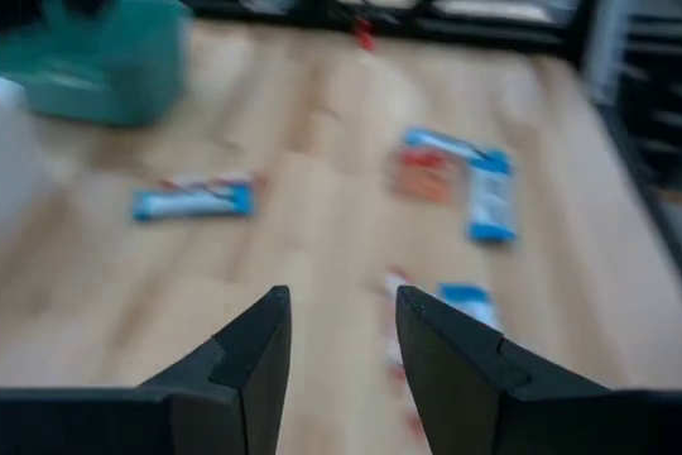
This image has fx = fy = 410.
Prompt: how far from the blue-ended white candy bar located at (226, 200) are the gripper tips right now
Response: approx. 242 millimeters

